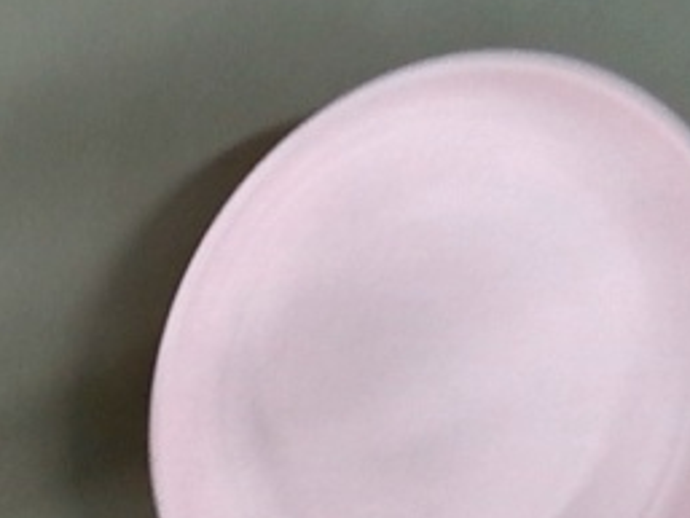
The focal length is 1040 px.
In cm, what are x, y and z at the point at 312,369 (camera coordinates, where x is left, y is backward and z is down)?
(0.9, -29.5, 3.2)

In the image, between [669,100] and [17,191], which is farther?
[669,100]

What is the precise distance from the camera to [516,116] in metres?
0.309

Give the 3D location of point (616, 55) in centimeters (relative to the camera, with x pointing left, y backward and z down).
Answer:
(-8.3, -33.4, -6.2)

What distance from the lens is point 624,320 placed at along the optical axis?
33.3cm

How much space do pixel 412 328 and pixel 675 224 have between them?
0.089 meters

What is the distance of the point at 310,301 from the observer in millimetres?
293

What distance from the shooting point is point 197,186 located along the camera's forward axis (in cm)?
28.4

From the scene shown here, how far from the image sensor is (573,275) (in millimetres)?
326

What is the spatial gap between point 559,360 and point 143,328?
0.131 m

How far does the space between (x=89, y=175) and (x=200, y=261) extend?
0.120 feet

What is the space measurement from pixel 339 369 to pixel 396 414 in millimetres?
24

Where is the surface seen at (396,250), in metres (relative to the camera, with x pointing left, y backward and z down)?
(-0.014, -0.302, -0.002)

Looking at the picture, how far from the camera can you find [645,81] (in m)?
0.340

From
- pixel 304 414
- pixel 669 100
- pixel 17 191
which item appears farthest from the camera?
pixel 669 100

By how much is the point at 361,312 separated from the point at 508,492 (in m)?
0.079

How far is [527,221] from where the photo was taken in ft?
1.043

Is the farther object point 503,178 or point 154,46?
point 503,178

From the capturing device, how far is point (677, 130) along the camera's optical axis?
12.29 inches

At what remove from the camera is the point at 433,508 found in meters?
0.315

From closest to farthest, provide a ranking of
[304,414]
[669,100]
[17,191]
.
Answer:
[17,191]
[304,414]
[669,100]

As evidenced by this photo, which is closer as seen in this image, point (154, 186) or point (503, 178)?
point (154, 186)

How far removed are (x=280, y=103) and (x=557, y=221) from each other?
0.092 meters
